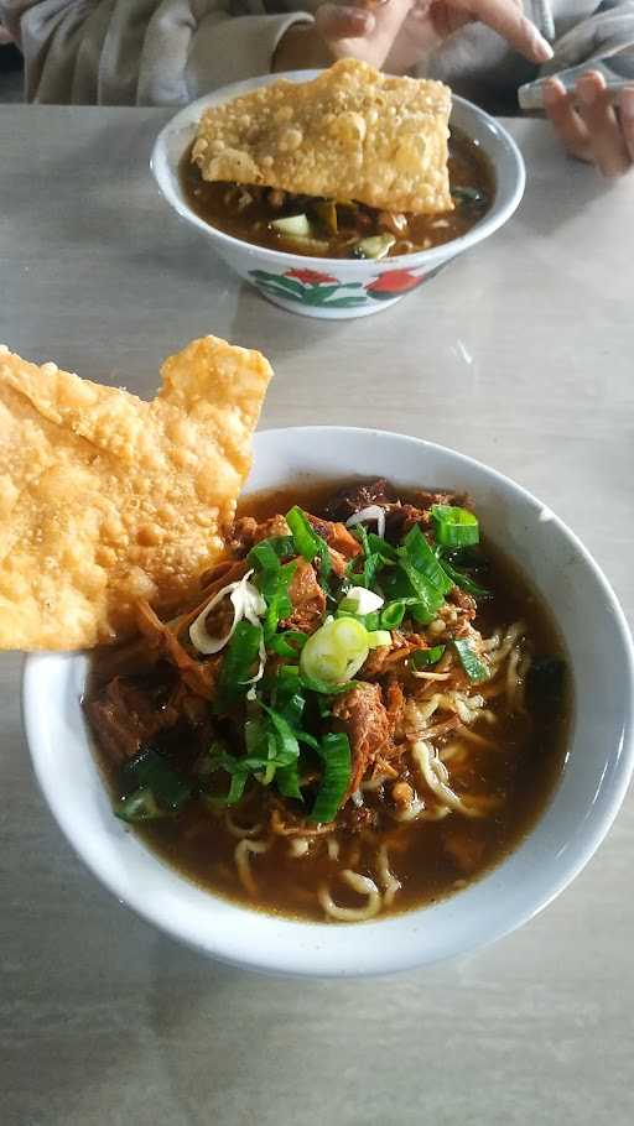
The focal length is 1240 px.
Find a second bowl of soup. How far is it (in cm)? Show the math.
Position in the image: (342, 232)
Endpoints: (182, 217), (509, 217)
Apparent span = 509 - 182 = 327 px
True span ~ 16.1 cm
Depth = focal length * true span / apparent span = 1240 * 16.1 / 327 = 61.1 cm
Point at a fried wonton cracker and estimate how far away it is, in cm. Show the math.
Position in the image: (336, 137)
Endpoints: (197, 133), (445, 142)
Apparent span = sqrt((445 - 197)**2 + (142 - 133)**2) = 248 px
True span ~ 12.0 cm
Depth = focal length * true span / apparent span = 1240 * 12.0 / 248 = 60.0 cm
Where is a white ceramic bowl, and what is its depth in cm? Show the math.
Position in the image: (337, 275)
Endpoints: (173, 208), (497, 227)
Apparent span = sqrt((497 - 173)**2 + (227 - 208)**2) = 325 px
True span ~ 15.1 cm
Depth = focal length * true span / apparent span = 1240 * 15.1 / 325 = 57.6 cm
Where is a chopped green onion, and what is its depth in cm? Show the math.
Position in the image: (332, 777)
Endpoints: (322, 823), (342, 734)
Apparent span = sqrt((342 - 322)**2 + (823 - 734)**2) = 91 px
True span ~ 3.1 cm
Depth = focal length * true span / apparent span = 1240 * 3.1 / 91 = 42.2 cm
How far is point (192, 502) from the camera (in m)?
0.455
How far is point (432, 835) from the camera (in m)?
0.425
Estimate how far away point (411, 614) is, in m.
0.454
